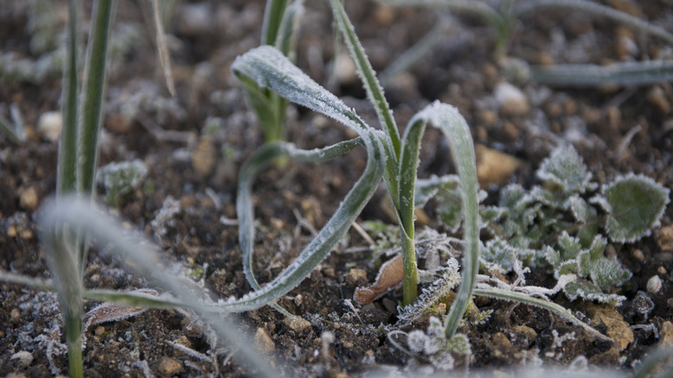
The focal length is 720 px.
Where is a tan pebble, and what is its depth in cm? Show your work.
Location: (493, 166)
Endpoints: (476, 160), (513, 172)
Span in the image = √((513 − 476)² + (172 − 160)²) = 39 px
True span ≈ 1.3 cm
Distance = focal length × true span / span in the image = 720 × 1.3 / 39 = 24.0 cm
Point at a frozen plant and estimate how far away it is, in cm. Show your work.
Location: (572, 223)
Endpoints: (441, 208), (663, 210)
Span in the image = √((663 − 441)² + (210 − 208)²) = 222 px
True span ≈ 6.7 cm
Distance = focal length × true span / span in the image = 720 × 6.7 / 222 = 21.7 cm
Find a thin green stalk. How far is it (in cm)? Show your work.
Location: (408, 207)
Endpoints: (408, 304), (410, 124)
Span in the image = √((410 − 408)² + (304 − 124)²) = 180 px
True span ≈ 4.5 cm
Distance = focal length × true span / span in the image = 720 × 4.5 / 180 = 18.0 cm
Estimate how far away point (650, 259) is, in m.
0.214
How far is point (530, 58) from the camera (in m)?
0.293
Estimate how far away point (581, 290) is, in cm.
19.7
